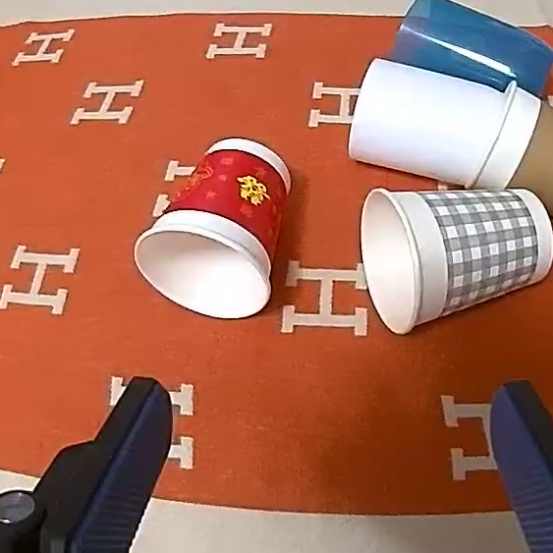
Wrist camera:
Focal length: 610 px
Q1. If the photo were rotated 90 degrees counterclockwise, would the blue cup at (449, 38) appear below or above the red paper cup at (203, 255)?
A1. above

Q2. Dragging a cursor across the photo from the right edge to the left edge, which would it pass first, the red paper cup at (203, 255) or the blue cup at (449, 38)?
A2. the blue cup

